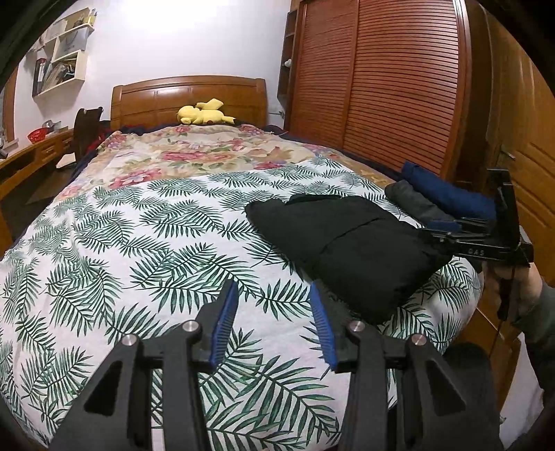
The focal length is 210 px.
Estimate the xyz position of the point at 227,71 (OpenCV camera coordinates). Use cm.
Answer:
(-45.7, -151.2, 158.2)

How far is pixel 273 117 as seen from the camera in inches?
80.36

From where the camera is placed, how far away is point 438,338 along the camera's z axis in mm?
214

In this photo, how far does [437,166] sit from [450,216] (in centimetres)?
44.8

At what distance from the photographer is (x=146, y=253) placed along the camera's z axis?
32.4 centimetres

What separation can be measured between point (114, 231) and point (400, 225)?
562 millimetres

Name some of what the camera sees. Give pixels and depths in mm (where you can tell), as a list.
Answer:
- wooden headboard [187,95]: 1481 mm
- bed [42,278]
- black garment [350,250]: 275 mm
- flowery blanket [194,153]: 987 mm
- yellow plush toy [203,115]: 1478 mm

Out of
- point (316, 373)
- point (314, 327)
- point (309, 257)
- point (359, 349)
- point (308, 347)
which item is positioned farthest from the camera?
point (309, 257)

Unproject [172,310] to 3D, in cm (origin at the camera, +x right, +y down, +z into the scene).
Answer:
(-12.7, 9.9, 22.8)

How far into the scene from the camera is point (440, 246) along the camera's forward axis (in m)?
0.228

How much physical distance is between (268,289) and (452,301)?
12.89 inches

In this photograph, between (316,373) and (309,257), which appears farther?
(309,257)

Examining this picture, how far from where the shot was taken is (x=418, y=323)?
9.31 inches

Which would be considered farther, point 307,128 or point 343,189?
point 307,128

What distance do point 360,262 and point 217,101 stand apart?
6.136 ft

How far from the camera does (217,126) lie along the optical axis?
4.871ft

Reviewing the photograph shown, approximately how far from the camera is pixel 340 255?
0.891 feet

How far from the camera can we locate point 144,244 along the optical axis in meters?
0.347
